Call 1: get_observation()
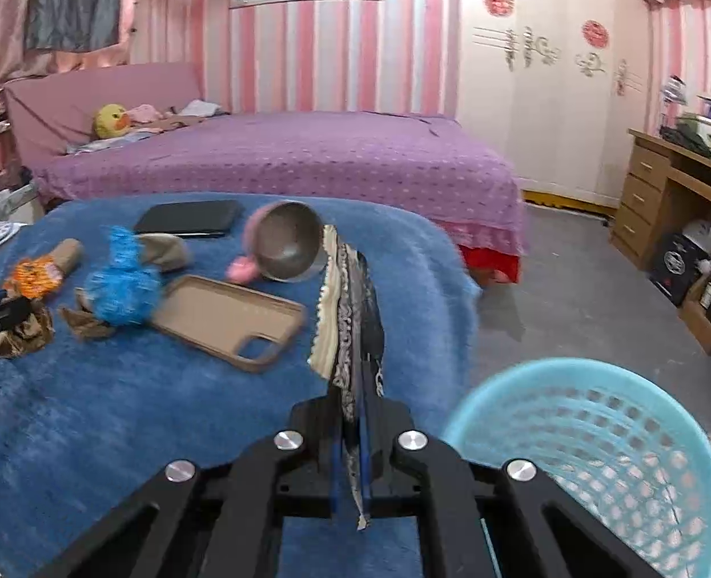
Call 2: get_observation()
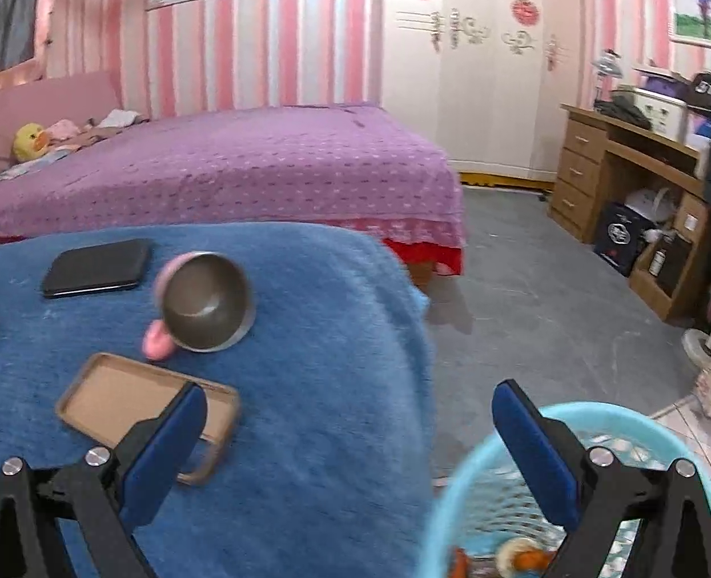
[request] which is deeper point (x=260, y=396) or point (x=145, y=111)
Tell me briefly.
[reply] I think point (x=145, y=111).
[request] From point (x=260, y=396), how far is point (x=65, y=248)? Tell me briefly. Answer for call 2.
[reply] approx 39.7 centimeters
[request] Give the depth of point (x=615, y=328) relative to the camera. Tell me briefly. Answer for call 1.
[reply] It's roughly 107.6 centimeters from the lens.
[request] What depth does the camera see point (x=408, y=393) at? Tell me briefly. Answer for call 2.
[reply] I'd say 28.1 centimeters.
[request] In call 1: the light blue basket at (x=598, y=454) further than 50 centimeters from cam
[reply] no
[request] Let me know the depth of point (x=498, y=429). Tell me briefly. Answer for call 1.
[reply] About 25.9 centimeters.
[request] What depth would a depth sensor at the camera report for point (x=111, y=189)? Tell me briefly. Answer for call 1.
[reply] Close to 109.4 centimeters.
